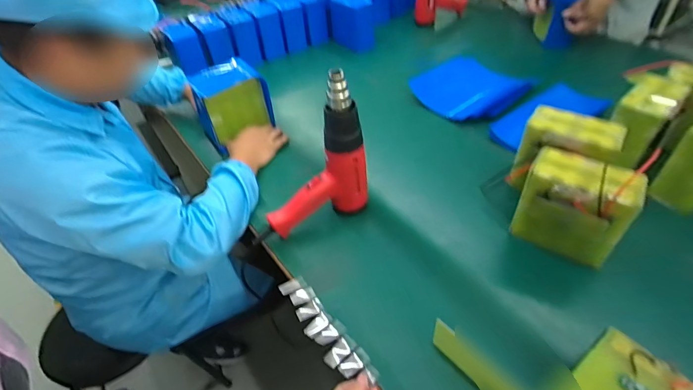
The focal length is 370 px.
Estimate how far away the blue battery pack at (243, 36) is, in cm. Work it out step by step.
Endpoints: (230, 6), (258, 65)
Real size ~ 21.0 cm
Size in pixels = sqrt((258 - 230)**2 + (65 - 6)**2) = 65 px
Depth = focal length * real size / size in pixels = 370 * 21.0 / 65 = 119.5 cm
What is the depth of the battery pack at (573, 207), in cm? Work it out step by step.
Endpoints: (527, 174), (641, 212)
Real size ~ 19.4 cm
Size in pixels = sqrt((641 - 527)**2 + (212 - 174)**2) = 120 px
Depth = focal length * real size / size in pixels = 370 * 19.4 / 120 = 59.8 cm
